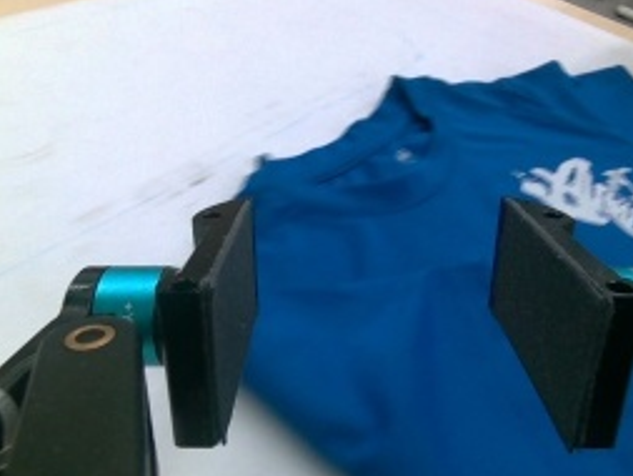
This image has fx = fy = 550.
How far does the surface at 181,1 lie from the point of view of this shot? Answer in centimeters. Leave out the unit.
41.1
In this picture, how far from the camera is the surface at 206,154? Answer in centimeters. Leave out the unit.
28.1
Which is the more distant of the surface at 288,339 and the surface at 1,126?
surface at 1,126
